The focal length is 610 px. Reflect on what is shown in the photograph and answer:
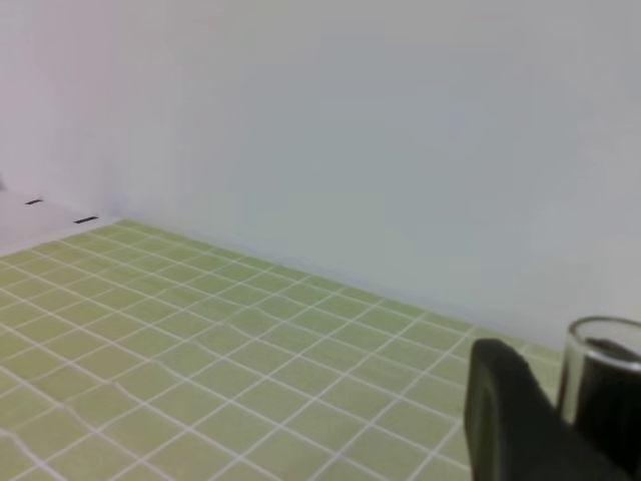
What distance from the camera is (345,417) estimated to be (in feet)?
1.388

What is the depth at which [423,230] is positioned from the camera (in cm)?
56.8

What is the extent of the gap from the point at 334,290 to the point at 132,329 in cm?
20.2

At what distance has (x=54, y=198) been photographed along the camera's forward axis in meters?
0.968

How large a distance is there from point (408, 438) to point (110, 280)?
0.380 m

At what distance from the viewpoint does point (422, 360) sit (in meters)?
0.494

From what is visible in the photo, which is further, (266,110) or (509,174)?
(266,110)

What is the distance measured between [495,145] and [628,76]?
108 mm

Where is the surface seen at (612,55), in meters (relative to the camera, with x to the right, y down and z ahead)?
(0.210, -0.141, 0.427)

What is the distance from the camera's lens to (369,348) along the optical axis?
51.2 cm

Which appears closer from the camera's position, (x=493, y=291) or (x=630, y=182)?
(x=630, y=182)

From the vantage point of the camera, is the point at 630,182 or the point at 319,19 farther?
the point at 319,19

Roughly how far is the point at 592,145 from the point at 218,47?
393 millimetres

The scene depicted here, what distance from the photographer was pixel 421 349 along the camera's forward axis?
1.679 ft

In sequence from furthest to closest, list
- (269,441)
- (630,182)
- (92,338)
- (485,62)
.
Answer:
(92,338) → (485,62) → (630,182) → (269,441)

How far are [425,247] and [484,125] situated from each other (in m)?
0.126

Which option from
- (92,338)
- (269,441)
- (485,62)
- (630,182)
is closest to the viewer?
(269,441)

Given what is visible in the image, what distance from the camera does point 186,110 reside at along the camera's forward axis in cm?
71.7

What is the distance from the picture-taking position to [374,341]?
523mm

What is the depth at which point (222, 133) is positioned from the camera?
0.693m

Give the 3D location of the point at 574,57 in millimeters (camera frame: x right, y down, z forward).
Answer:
(191, -145, 443)

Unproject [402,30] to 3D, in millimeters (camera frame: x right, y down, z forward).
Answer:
(78, -193, 520)

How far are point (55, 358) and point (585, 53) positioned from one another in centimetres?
46.5
